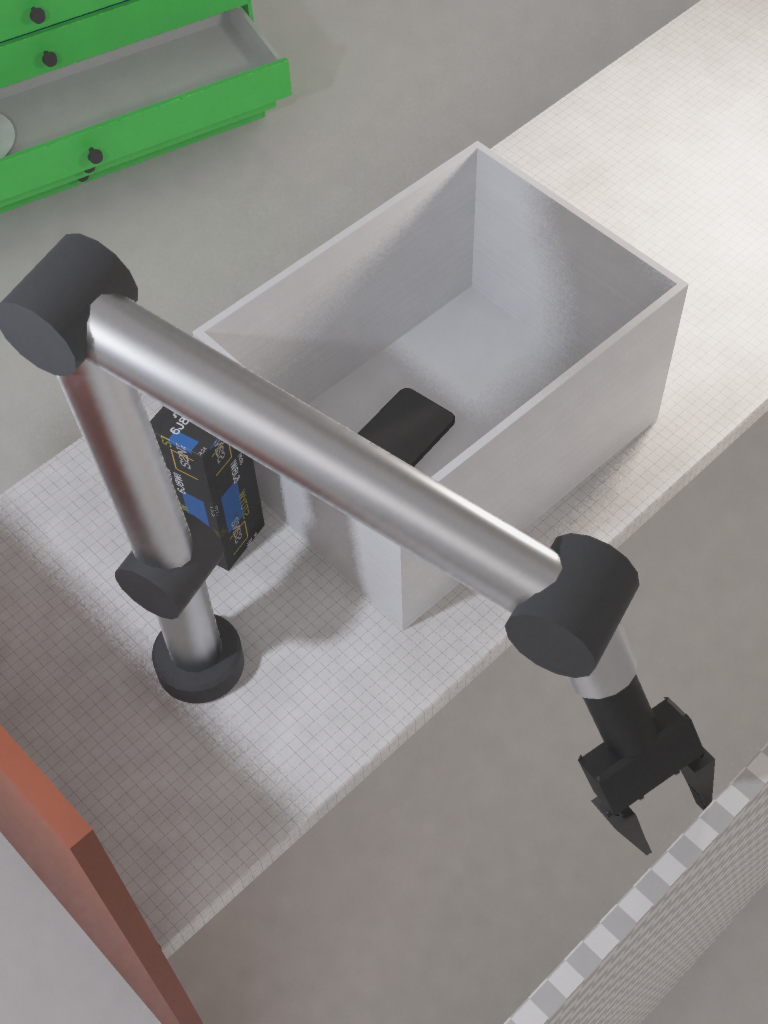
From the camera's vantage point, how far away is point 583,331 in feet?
5.008

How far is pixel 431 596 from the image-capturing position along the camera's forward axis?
138.3 centimetres

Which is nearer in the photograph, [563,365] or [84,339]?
[84,339]

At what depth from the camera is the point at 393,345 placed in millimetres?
1600

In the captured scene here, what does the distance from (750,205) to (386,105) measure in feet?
4.193

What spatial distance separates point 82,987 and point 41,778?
3.246 ft

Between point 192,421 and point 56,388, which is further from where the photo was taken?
point 56,388

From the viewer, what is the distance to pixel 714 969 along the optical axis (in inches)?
71.37

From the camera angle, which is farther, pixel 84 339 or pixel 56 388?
pixel 56 388

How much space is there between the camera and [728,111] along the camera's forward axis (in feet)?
5.977

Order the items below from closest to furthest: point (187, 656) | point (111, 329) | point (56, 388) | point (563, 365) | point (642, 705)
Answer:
point (111, 329) → point (642, 705) → point (187, 656) → point (563, 365) → point (56, 388)

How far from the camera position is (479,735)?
6.604 feet

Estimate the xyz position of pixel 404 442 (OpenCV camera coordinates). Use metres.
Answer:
(0.023, -0.078, 1.509)

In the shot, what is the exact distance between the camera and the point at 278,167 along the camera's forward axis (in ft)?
8.924

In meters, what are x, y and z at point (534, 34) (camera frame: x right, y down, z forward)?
(0.330, -1.046, 2.937)

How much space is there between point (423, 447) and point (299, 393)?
155 millimetres

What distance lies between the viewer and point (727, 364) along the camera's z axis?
5.165 feet

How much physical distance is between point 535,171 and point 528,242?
30.2 centimetres

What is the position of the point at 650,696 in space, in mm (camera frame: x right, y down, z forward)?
(406, 281, 2041)

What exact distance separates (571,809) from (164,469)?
107.0 cm

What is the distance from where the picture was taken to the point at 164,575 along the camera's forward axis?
1166mm

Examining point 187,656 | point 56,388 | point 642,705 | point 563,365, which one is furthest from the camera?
point 56,388

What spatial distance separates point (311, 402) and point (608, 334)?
1.138 feet
